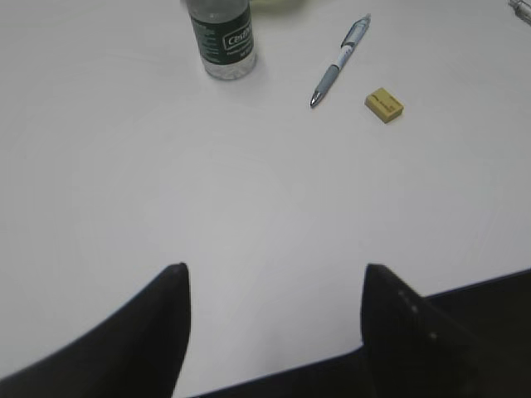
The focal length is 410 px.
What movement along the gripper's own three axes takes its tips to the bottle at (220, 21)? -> 46 mm to the left; 80 mm up; 299 mm forward
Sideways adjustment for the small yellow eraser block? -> 108 mm to the right
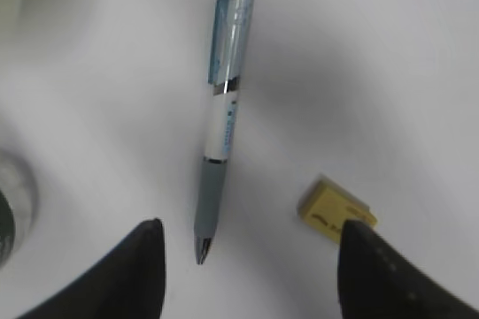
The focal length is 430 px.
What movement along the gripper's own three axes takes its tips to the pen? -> 6 mm to the left; 61 mm up; 100 mm forward
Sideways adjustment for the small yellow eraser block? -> 39 mm to the right
